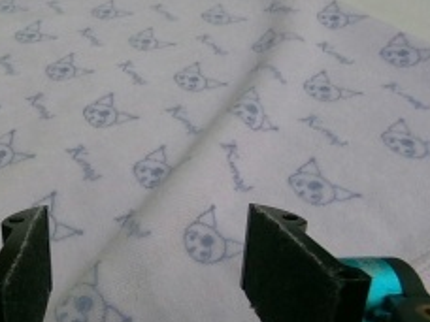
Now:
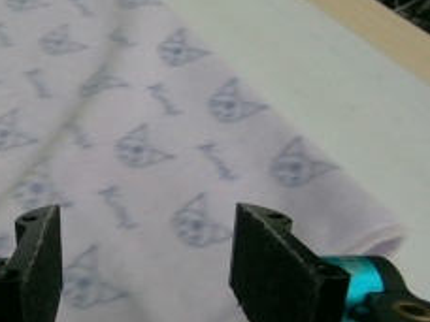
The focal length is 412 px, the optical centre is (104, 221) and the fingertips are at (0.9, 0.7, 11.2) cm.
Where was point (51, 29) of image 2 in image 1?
[209, 7]
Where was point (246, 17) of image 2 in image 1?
out of view
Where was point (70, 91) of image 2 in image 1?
[244, 49]
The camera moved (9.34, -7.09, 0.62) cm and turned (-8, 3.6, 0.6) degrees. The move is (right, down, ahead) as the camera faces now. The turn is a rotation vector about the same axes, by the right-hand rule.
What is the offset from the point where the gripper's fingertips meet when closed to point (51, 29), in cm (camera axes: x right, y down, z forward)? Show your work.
Match in image 1: (209, 7)
Lens distortion: small
Without the rotation = (209, 7) rotated by (8, -3.6, -0.6) degrees = (187, -69)
Shift in x = 187 - 51 = 136 px
Pixels from centre = 187 - 104 = 83 px
Depth = (focal length * move right - pixels from centre * move ahead) / shift = (412 * 9.34 - 83 * 0.62) / 136 = (3848.08 - 51.46) / 136 = 3796.62 / 136 = 27.9 cm
Right of the camera: about -3.6 cm
Down from the camera: about -13.2 cm
Offset = (right, down, depth) - fingertips = (-3.6, -13.2, 27.9) - (0.9, 0.7, 11.2) = (-4.5, -13.9, 16.7) cm
Is that point where the fingertips would close? no
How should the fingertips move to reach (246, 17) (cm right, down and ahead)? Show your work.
Match in image 1: out of view, so can't triangulate
Depth: about 28.1 cm
Right of the camera: about 9.7 cm
Down from the camera: about -14.1 cm
Offset = (right, down, depth) - fingertips = (9.7, -14.1, 28.1) - (0.9, 0.7, 11.2) = (8.8, -14.8, 16.9) cm
Is that point where the fingertips would close? no
